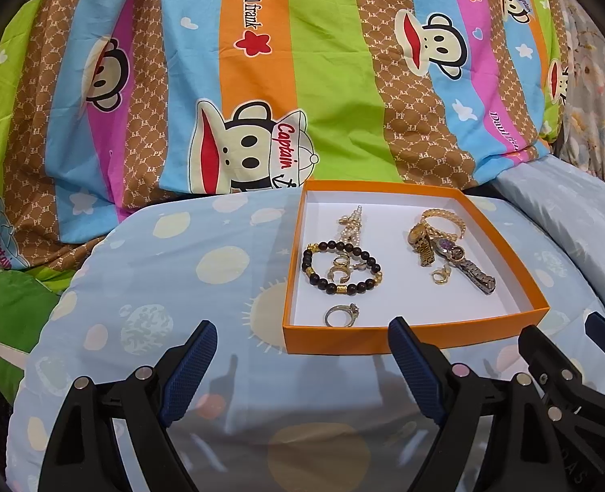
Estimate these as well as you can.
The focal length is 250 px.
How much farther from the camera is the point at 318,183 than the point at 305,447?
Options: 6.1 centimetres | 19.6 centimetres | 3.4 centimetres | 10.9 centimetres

19.6 centimetres

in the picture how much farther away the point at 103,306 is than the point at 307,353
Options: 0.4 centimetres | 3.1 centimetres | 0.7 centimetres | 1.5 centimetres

3.1 centimetres

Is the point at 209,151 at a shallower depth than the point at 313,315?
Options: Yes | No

No

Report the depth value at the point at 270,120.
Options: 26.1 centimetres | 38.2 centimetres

38.2 centimetres

